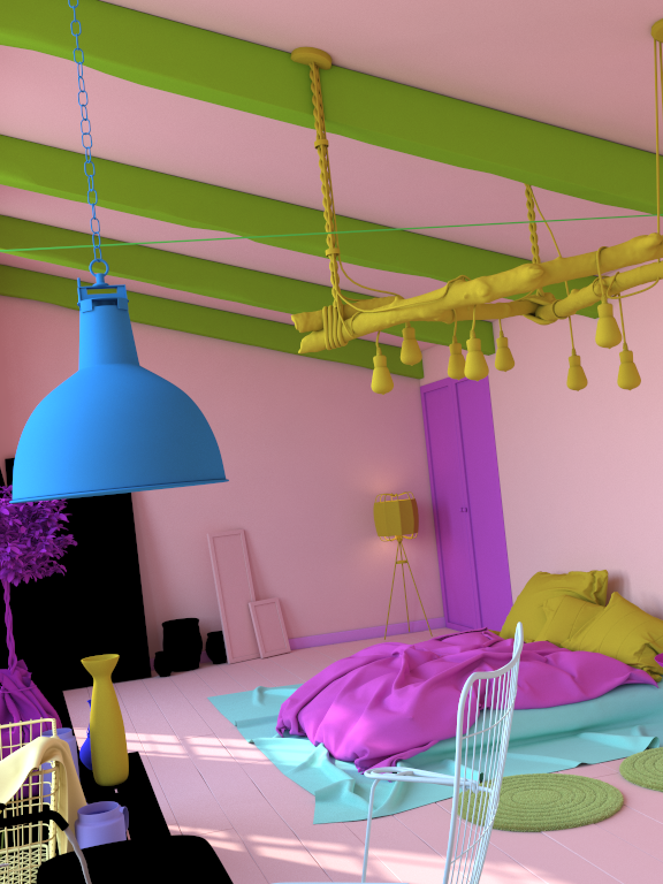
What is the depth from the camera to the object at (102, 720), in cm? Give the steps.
Opposite edges: (100, 655), (112, 786)
Real span across the line of sight ≈ 40.5 cm
Apparent span = √((112 - 100)² + (786 - 655)²) = 132 px
Focal length ≈ 1020 px
Distance = focal length × real span / apparent span = 1020 × 40.5 / 132 = 313.0 cm
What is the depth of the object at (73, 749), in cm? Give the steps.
Opposite edges: (40, 732), (78, 784)
Real span across the line of sight ≈ 19.1 cm
Apparent span = √((78 - 40)² + (784 - 732)²) = 64 px
Distance = focal length × real span / apparent span = 1020 × 19.1 / 64 = 304.4 cm
